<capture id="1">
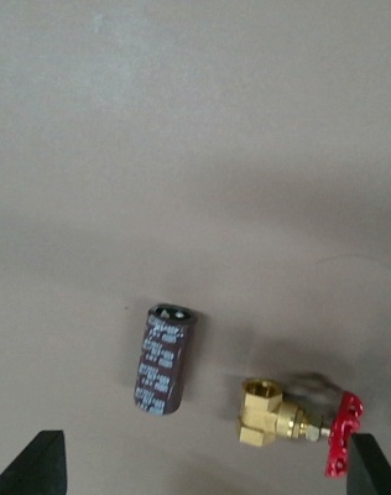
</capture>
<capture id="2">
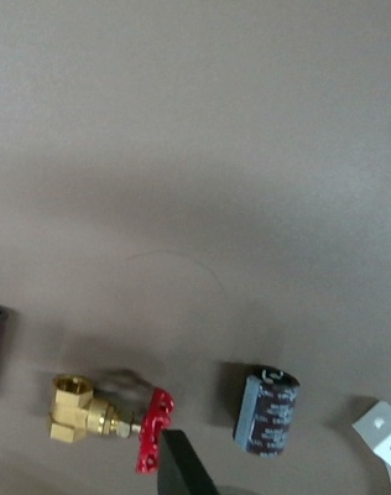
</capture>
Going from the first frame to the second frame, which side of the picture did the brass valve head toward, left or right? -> left
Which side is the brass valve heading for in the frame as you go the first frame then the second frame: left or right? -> left
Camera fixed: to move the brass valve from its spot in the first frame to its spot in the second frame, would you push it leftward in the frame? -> yes
